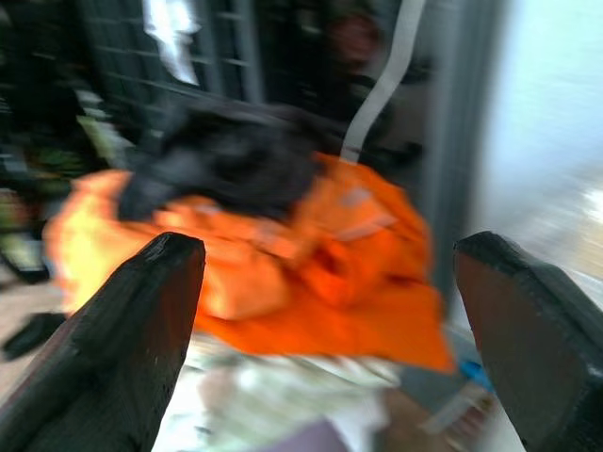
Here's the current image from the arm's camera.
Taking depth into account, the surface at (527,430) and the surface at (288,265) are twenty-two centimetres apart.
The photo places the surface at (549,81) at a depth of sixty-four centimetres.
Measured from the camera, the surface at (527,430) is eight centimetres away.
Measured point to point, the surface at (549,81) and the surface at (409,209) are forty-three centimetres apart.
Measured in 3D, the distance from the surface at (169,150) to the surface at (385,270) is twenty-one centimetres.
